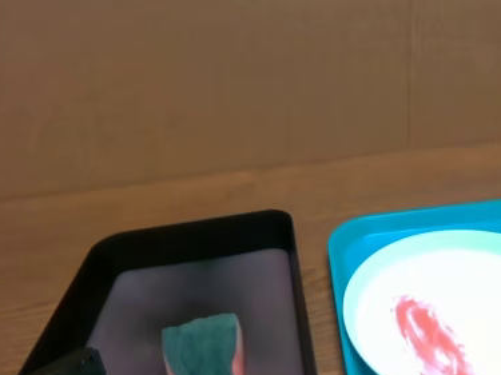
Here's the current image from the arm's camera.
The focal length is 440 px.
If you kept only the pixel columns with index above width / 2, would the part of the small black rectangular plastic tray at (169, 275) still be visible? Answer in JSON. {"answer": "no"}
If this photo were mirrored left to right, would the round white plastic plate at (468, 299) end up on the right half? Answer in JSON. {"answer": "no"}
